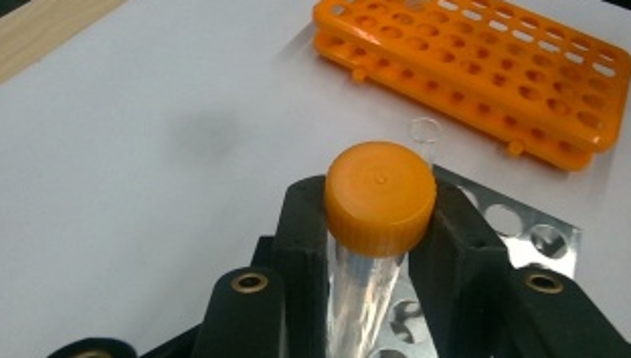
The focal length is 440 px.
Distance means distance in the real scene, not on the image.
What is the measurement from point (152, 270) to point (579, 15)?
48.3 cm

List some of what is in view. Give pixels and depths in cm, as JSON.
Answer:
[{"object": "orange cap", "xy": [381, 193], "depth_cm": 8.5}]

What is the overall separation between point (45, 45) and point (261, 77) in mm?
202

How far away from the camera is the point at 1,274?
10.06 inches

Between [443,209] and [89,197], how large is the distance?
26.6 centimetres

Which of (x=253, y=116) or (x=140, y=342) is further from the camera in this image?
(x=253, y=116)

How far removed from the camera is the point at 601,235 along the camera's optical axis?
0.303 meters

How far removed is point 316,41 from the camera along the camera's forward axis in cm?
36.8

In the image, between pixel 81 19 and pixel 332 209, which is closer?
pixel 332 209

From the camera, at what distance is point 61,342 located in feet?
0.776

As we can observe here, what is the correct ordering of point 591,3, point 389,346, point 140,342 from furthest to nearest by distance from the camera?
point 591,3 > point 140,342 > point 389,346

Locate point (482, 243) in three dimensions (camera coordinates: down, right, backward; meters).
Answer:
(0.011, 0.029, -0.075)

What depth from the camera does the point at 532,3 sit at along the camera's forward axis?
18.26 inches

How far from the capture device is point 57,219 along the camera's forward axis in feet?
0.912

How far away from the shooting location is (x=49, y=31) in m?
0.411

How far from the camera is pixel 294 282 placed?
76 millimetres

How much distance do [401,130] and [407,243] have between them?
10.57 inches

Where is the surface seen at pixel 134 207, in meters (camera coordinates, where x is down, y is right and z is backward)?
(0.018, -0.117, -0.287)
